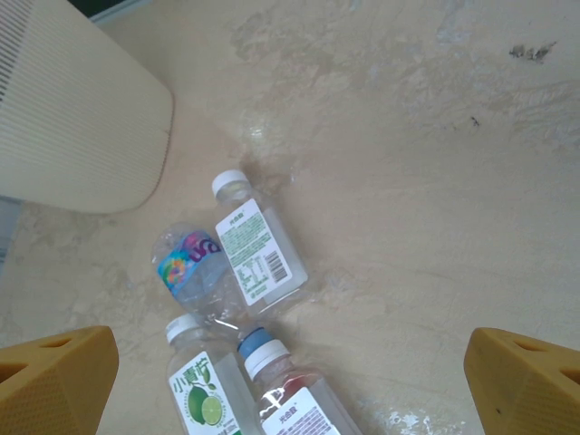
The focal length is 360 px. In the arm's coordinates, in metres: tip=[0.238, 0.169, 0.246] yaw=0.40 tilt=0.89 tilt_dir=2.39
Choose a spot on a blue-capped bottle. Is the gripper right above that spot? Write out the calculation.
Blue-capped bottle: pixel (294, 402)
Spot straight below the gripper: (423, 337)
Offset right in the image: about -0.095 m
Offset up in the image: about -0.049 m
Image right, in the arm's axes = (cos(yaw), sin(yaw)) = (cos(0.40), sin(0.40)) = (0.921, 0.389)
Image up, in the arm's axes = (-sin(yaw), cos(yaw)) = (-0.389, 0.921)
Move = offset right * image right + offset up * image up = -0.095 * (0.921, 0.389) + (-0.049) * (-0.389, 0.921) = (-0.068, -0.082) m
Goal = tip + move = (0.238, 0.169) + (-0.068, -0.082) = (0.170, 0.087) m
Length of the move = sqrt((-0.068)^2 + (-0.082)^2) = 0.107 m
Lined up (within 0.02 m)? 0.107 >= 0.02, so no
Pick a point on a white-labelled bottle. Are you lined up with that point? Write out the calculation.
White-labelled bottle: pixel (256, 246)
Spot straight below the gripper: (423, 337)
Offset right in the image: about -0.137 m
Offset up in the image: about 0.083 m
Image right, in the arm's axes = (cos(yaw), sin(yaw)) = (cos(0.40), sin(0.40)) = (0.921, 0.389)
Image up, in the arm's axes = (-sin(yaw), cos(yaw)) = (-0.389, 0.921)
Move = offset right * image right + offset up * image up = -0.137 * (0.921, 0.389) + 0.083 * (-0.389, 0.921) = (-0.158, 0.023) m
Goal = tip + move = (0.238, 0.169) + (-0.158, 0.023) = (0.080, 0.192) m
Length of the move = sqrt((-0.158)^2 + 0.023^2) = 0.160 m
Lined up (within 0.02 m)? 0.160 >= 0.02, so no
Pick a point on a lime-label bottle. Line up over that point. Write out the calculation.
Lime-label bottle: pixel (202, 394)
Spot straight below the gripper: (423, 337)
Offset right in the image: about -0.190 m
Offset up in the image: about -0.050 m
Image right, in the arm's axes = (cos(yaw), sin(yaw)) = (cos(0.40), sin(0.40)) = (0.921, 0.389)
Image up, in the arm's axes = (-sin(yaw), cos(yaw)) = (-0.389, 0.921)
Move = offset right * image right + offset up * image up = -0.190 * (0.921, 0.389) + (-0.050) * (-0.389, 0.921) = (-0.156, -0.120) m
Goal = tip + move = (0.238, 0.169) + (-0.156, -0.120) = (0.082, 0.049) m
Length of the move = sqrt((-0.156)^2 + (-0.120)^2) = 0.197 m
Lined up to begin with (within 0.02 m)? 0.197 >= 0.02, so no
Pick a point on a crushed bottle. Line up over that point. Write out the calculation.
Crushed bottle: pixel (189, 267)
Spot straight below the gripper: (423, 337)
Offset right in the image: about -0.209 m
Offset up in the image: about 0.066 m
Image right, in the arm's axes = (cos(yaw), sin(yaw)) = (cos(0.40), sin(0.40)) = (0.921, 0.389)
Image up, in the arm's axes = (-sin(yaw), cos(yaw)) = (-0.389, 0.921)
Move = offset right * image right + offset up * image up = -0.209 * (0.921, 0.389) + 0.066 * (-0.389, 0.921) = (-0.218, -0.021) m
Goal = tip + move = (0.238, 0.169) + (-0.218, -0.021) = (0.020, 0.148) m
Length of the move = sqrt((-0.218)^2 + (-0.021)^2) = 0.219 m
Lined up to begin with (within 0.02 m)? 0.219 >= 0.02, so no
